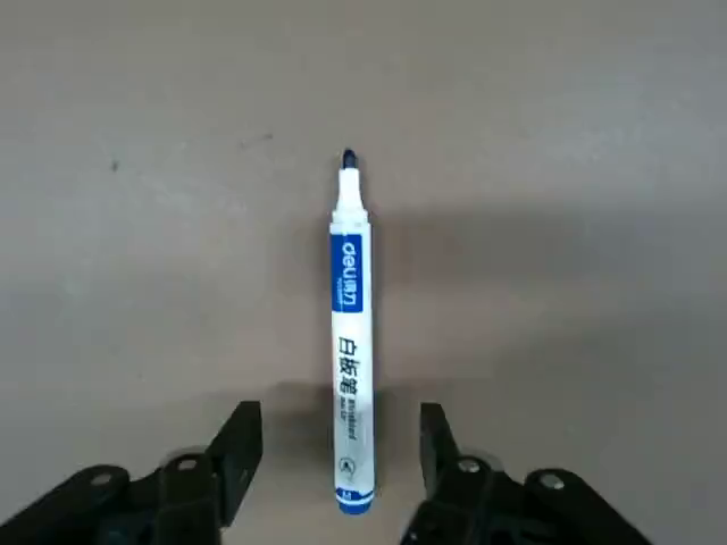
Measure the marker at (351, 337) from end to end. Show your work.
Actual size ≈ 13.6 cm
Edge pixels: (349, 150), (354, 513)
Apparent size = √((354 − 349)² + (513 − 150)²) = 363 px
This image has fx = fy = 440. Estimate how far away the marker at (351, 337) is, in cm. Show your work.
Depth = focal length × actual size / apparent size = 440 × 13.6 / 363 = 16.5 cm
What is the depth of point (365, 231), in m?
0.154
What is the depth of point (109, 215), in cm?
16.6
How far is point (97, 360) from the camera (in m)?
0.172
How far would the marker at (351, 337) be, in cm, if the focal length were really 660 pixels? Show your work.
Depth = focal length × actual size / apparent size = 660 × 13.6 / 363 = 24.7 cm
